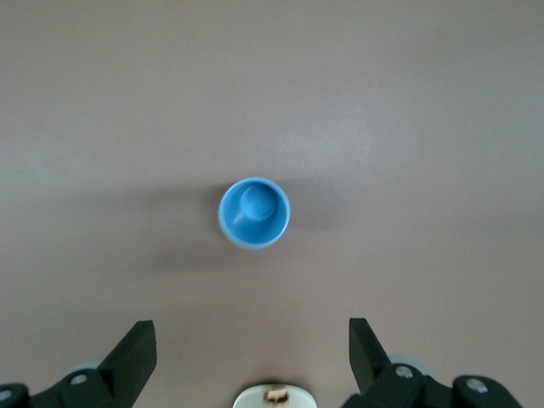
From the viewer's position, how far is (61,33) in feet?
1.507

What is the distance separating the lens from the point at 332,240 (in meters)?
0.498

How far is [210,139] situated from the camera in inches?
18.84

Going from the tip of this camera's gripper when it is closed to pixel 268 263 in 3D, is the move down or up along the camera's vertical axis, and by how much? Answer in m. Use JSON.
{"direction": "down", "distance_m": 0.028}

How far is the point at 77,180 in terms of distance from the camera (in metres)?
0.486

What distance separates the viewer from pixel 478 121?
474 mm

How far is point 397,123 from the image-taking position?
47.5cm

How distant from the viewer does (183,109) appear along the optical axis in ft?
1.551

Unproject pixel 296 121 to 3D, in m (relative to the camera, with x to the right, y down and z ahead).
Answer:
(0.032, -0.122, 0.475)

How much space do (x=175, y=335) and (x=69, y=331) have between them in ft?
0.554

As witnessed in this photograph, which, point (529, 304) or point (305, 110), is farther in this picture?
point (529, 304)

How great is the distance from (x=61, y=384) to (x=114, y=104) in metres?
0.452

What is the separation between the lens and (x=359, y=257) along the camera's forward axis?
501 mm

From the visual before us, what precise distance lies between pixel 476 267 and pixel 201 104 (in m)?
0.481

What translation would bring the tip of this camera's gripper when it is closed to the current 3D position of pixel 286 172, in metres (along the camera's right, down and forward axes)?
(0.028, -0.107, 0.321)

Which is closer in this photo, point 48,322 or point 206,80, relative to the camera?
point 206,80

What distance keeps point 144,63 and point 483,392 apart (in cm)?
51.3

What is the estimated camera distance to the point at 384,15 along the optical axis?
456 mm

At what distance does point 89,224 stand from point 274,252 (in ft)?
0.927

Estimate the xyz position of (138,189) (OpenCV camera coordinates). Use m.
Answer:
(-0.201, -0.024, 0.488)

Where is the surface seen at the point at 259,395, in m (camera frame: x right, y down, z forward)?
(-0.022, 0.286, 0.491)

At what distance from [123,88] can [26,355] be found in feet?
1.472

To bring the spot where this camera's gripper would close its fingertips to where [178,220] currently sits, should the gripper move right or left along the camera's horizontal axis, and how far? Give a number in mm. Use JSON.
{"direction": "left", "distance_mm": 134}

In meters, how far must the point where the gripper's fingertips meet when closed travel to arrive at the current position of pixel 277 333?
0.382
